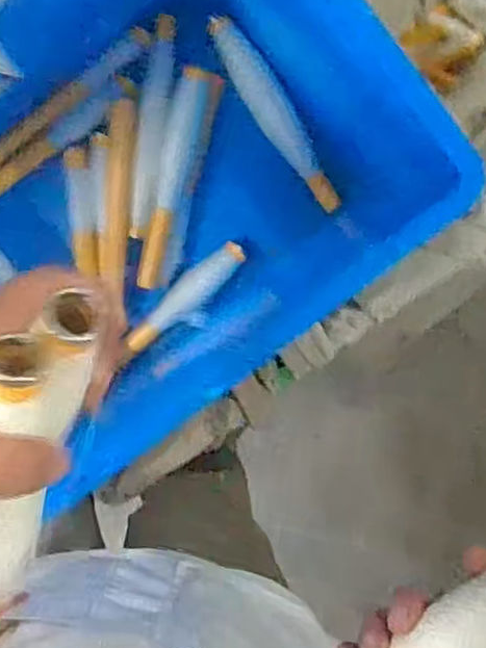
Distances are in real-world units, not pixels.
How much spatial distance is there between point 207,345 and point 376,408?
656 millimetres

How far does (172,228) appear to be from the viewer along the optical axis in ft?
2.228

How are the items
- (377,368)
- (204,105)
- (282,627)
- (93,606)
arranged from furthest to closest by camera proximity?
(377,368) → (204,105) → (282,627) → (93,606)

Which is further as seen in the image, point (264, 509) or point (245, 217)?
point (264, 509)

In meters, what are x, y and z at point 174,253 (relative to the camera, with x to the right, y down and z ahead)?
(-0.068, -0.069, 0.688)

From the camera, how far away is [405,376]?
50.99 inches

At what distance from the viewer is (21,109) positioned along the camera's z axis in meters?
0.659

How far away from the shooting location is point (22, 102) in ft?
2.149

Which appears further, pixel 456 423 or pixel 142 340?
pixel 456 423

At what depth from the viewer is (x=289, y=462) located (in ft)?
4.384

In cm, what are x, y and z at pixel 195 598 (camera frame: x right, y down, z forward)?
(-3.9, 21.3, 56.1)

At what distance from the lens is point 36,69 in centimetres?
64.5

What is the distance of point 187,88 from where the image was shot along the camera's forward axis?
64.6cm

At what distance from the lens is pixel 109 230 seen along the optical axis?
0.675m

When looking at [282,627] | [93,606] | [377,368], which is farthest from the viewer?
[377,368]

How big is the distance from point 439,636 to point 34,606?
1.002ft

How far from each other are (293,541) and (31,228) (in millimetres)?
862

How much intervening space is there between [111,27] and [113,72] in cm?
4.1

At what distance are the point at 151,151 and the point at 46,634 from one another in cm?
41.3

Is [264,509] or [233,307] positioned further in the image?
[264,509]

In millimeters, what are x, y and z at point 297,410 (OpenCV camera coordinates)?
(96, 158, 1333)

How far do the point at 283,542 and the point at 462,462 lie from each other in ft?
1.166

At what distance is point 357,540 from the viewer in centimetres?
131.5
